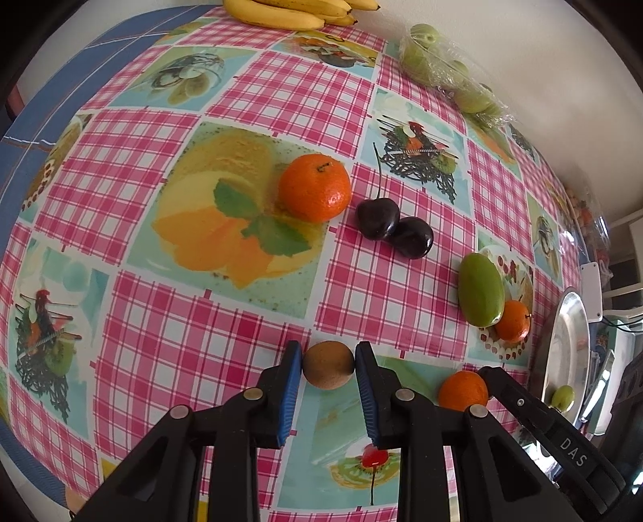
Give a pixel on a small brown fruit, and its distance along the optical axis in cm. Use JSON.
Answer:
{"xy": [328, 370], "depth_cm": 11.0}

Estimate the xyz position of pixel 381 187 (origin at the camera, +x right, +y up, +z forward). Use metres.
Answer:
(0.040, 0.070, 0.167)

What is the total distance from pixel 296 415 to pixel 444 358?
109 mm

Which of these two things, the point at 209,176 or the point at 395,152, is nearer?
the point at 209,176

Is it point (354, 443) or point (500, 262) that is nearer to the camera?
point (354, 443)

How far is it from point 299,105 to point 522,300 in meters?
0.28

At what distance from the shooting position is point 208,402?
0.11m

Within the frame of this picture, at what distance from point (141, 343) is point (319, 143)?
0.575 ft

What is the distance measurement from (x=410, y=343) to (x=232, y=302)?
0.11 metres

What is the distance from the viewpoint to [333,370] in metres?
0.11

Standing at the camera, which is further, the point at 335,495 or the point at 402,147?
the point at 402,147

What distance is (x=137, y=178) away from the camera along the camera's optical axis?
0.388 feet

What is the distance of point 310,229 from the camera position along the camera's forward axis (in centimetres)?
14.6

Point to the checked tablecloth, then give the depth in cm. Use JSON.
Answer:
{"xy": [201, 333], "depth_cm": 11.8}

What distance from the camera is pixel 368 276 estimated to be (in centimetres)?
15.2

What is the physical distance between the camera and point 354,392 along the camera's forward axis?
0.444 ft

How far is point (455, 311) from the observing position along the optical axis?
0.17 m

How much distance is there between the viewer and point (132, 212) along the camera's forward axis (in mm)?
115

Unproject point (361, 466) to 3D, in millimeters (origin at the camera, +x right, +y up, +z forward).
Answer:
(23, -119, 126)
